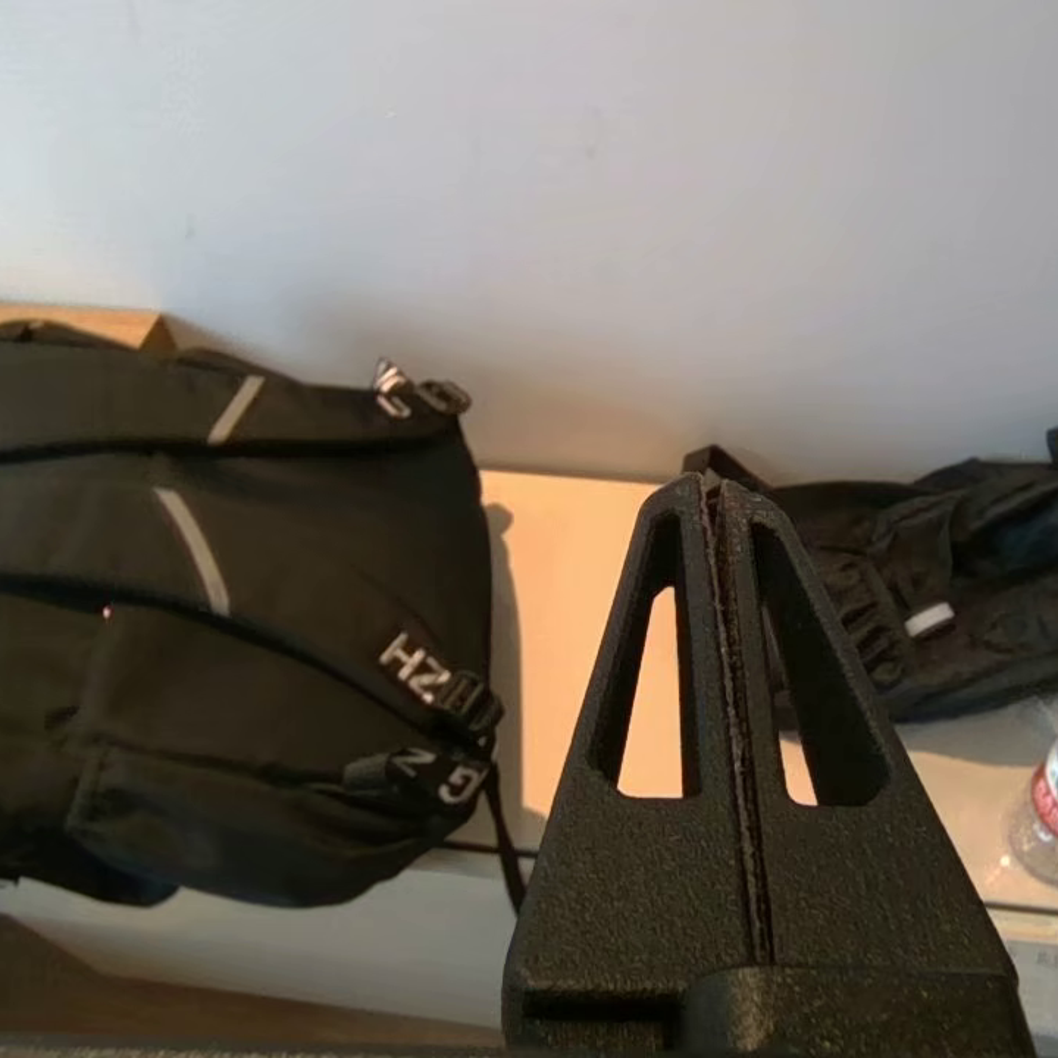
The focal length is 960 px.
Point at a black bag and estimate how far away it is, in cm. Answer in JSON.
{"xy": [93, 622], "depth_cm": 47.8}
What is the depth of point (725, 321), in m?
0.70
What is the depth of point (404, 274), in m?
0.70
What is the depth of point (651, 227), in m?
0.64
